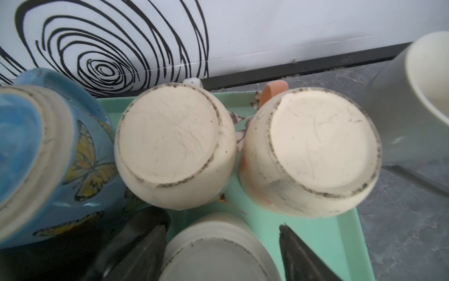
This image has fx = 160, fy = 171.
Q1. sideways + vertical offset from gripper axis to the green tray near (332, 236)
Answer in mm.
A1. 114 millimetres right, 67 millimetres down

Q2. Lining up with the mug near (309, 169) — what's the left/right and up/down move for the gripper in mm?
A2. 50 millimetres right, 34 millimetres up

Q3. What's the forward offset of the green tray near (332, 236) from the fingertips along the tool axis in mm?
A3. 42 millimetres

